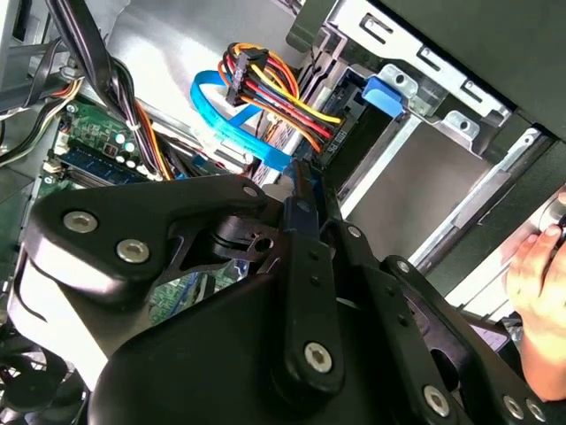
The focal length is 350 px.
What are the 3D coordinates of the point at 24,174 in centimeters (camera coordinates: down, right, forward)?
(-3.2, -23.4, 31.5)

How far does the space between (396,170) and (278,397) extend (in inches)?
9.18

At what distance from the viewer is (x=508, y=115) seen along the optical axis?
0.138 m

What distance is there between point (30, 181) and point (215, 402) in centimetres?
33.9

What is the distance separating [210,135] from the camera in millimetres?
251

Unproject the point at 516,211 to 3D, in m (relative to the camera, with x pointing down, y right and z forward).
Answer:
(0.001, 0.102, 0.151)

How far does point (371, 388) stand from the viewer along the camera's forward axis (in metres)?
0.074

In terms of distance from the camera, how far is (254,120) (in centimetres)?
28.1

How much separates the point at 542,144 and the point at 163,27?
0.862 feet

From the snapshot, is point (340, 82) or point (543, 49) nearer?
point (543, 49)

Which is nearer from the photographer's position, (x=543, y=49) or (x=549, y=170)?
(x=543, y=49)

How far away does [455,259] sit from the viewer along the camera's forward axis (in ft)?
0.535

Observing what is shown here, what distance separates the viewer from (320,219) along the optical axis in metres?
0.135

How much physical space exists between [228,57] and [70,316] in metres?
0.125

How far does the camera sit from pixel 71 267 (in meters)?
0.067

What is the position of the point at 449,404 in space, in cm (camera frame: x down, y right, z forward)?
(3.8, 3.3, 6.8)

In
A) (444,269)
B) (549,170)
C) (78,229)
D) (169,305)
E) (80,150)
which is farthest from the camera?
(169,305)

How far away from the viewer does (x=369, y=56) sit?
0.145 meters

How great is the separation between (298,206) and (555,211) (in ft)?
1.180

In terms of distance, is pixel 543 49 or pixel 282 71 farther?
pixel 282 71

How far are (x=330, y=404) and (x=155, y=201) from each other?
0.200ft

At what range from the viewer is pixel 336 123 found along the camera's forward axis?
0.479 feet

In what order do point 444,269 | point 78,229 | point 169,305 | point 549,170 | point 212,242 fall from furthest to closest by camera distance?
point 169,305 → point 444,269 → point 549,170 → point 212,242 → point 78,229
